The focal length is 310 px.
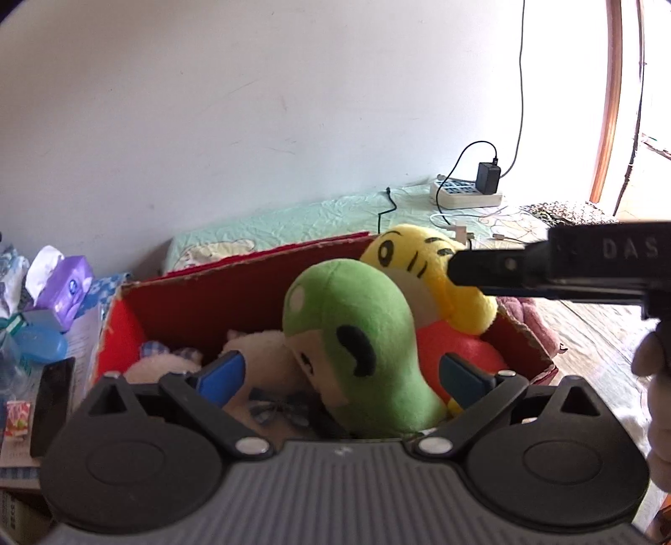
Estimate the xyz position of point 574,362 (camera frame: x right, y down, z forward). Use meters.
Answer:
(0.282, 0.103, 0.300)

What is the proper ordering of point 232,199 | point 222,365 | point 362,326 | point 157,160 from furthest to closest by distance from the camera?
1. point 232,199
2. point 157,160
3. point 362,326
4. point 222,365

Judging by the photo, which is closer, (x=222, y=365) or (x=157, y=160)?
(x=222, y=365)

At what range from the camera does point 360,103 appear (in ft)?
1.922

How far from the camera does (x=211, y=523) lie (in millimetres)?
36

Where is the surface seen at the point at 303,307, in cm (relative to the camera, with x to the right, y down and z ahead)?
(-2.3, 1.6, 16.8)

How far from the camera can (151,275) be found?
1.971 ft

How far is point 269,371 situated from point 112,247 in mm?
582

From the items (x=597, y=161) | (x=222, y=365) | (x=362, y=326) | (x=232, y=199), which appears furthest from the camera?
(x=597, y=161)

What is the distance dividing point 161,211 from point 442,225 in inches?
21.96

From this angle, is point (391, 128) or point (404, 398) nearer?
point (404, 398)

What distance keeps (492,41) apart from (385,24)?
335 millimetres

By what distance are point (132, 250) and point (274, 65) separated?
47.6 centimetres

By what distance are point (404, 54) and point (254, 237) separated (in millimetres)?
513

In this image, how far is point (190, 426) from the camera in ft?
0.231

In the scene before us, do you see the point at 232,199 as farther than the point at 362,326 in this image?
Yes

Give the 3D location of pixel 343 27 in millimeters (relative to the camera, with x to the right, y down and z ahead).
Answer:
(-5, -500, 471)

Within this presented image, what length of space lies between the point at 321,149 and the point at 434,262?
500mm

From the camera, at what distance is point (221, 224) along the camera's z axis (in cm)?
60.2

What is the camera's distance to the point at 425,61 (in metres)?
0.572

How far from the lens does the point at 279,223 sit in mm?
595

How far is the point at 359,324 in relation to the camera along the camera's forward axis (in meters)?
0.153

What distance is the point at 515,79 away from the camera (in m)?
0.676
